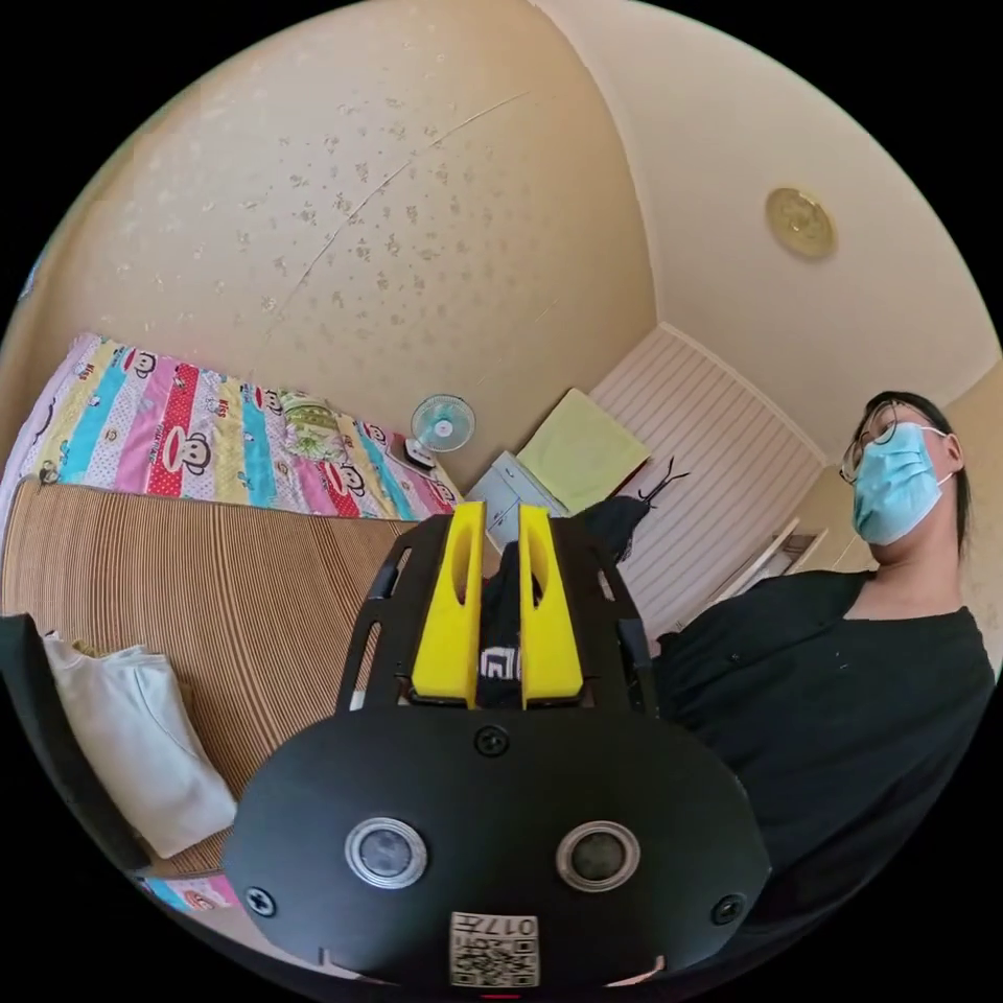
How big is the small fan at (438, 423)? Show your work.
True size ≈ 35.8 cm
Endpoints: (412, 423), (474, 423)
Size in pixels = 474 − 412 = 62 px
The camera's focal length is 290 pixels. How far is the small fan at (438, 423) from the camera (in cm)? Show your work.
Distance from the camera = focal length × true size ÷ size in pixels = 290 × 35.8 ÷ 62 = 167.5 cm
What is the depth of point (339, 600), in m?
0.71
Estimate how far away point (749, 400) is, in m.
2.16
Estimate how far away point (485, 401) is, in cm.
210.4
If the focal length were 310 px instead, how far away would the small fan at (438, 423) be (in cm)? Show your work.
Distance from the camera = focal length × true size ÷ size in pixels = 310 × 35.8 ÷ 62 = 179.0 cm
